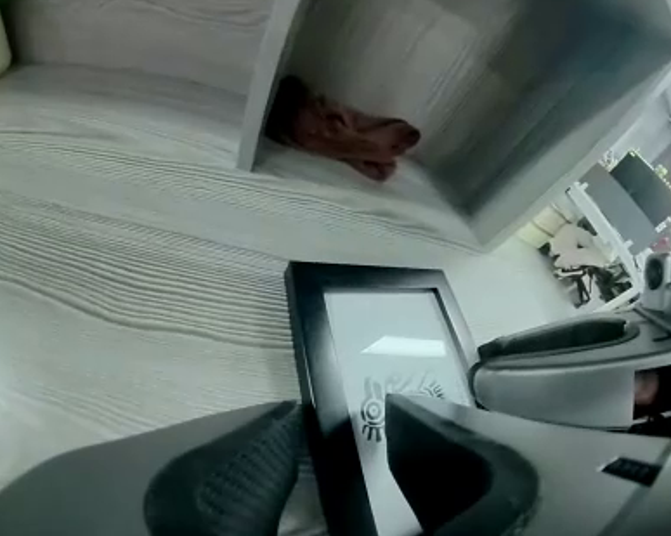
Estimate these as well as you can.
Out of pixel (254, 155) and pixel (508, 150), which one is the farther away? Answer in a sentence.

Out of pixel (254, 155) and pixel (508, 150), the one further from the camera is pixel (508, 150).

From this vantage point, how far off is pixel (462, 177)? Answer in a sentence.

The camera depth at pixel (462, 177) is 0.311 m.

Based on this photo, what's the distance between pixel (129, 92) and pixel (508, 150)? Answer in a sentence.

Between pixel (129, 92) and pixel (508, 150), the distance is 0.391 m.

If I'm looking through this camera, how far away is pixel (472, 233)? Answer in a sentence.

The distance between the camera and pixel (472, 233) comes out to 0.265 m.

